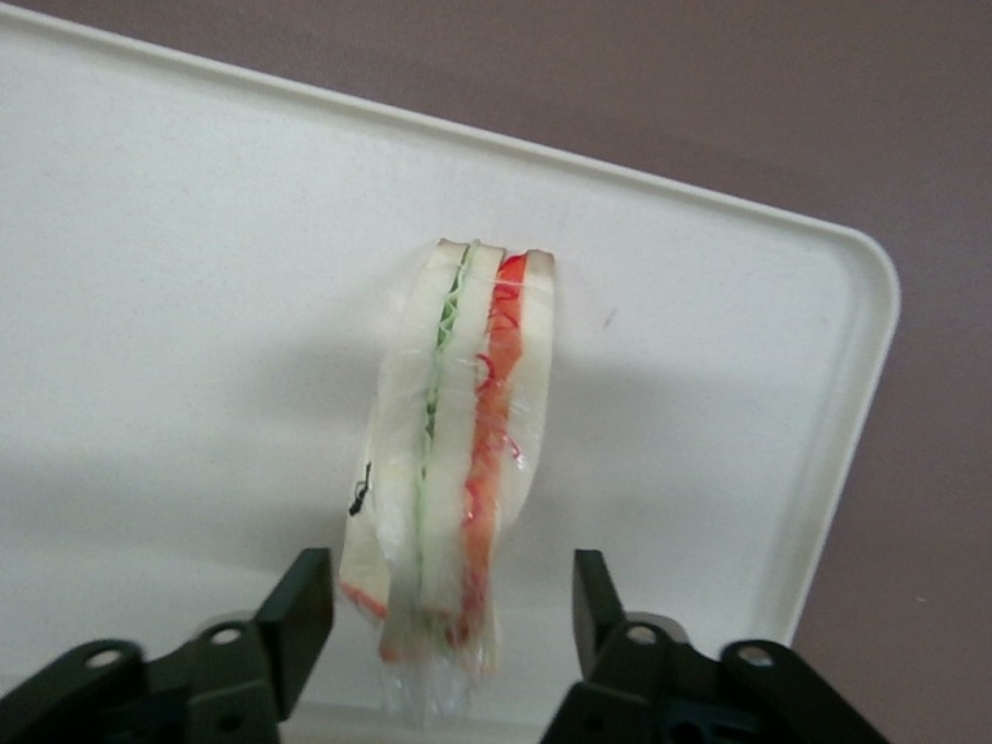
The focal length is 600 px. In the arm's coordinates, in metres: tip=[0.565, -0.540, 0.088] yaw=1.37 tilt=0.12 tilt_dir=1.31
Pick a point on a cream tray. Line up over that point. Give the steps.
Cream tray: pixel (188, 309)
Where the gripper would land: (453, 554)
Gap right in the image ≈ -0.092 m
Gap up in the image ≈ 0.069 m
Image right, in the arm's axes = (cos(yaw), sin(yaw)) = (cos(1.37), sin(1.37)) = (0.199, 0.980)
Image up, in the arm's axes = (-sin(yaw), cos(yaw)) = (-0.980, 0.199)
Move = gap right × image right + gap up × image up = -0.092 × (0.199, 0.980) + 0.069 × (-0.980, 0.199) = (-0.086, -0.076) m
New position = tip + move = (0.565, -0.540) + (-0.086, -0.076) = (0.479, -0.616) m
Distance to move = √((-0.086)² + (-0.076)²) = 0.115 m
Lined up already (within 0.02 m)? 0.115 ≥ 0.02, so no
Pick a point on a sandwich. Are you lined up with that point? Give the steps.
Sandwich: pixel (456, 450)
Where the gripper would land: (453, 554)
Gap right in the image ≈ 0.002 m
Gap up in the image ≈ 0.028 m
Image right, in the arm's axes = (cos(yaw), sin(yaw)) = (cos(1.37), sin(1.37)) = (0.199, 0.980)
Image up, in the arm's axes = (-sin(yaw), cos(yaw)) = (-0.980, 0.199)
Move = gap right × image right + gap up × image up = 0.002 × (0.199, 0.980) + 0.028 × (-0.980, 0.199) = (-0.027, 0.008) m
New position = tip + move = (0.565, -0.540) + (-0.027, 0.008) = (0.538, -0.532) m
Distance to move = √((-0.027)² + 0.008²) = 0.028 m
Lined up (within 0.02 m)? 0.028 ≥ 0.02, so no
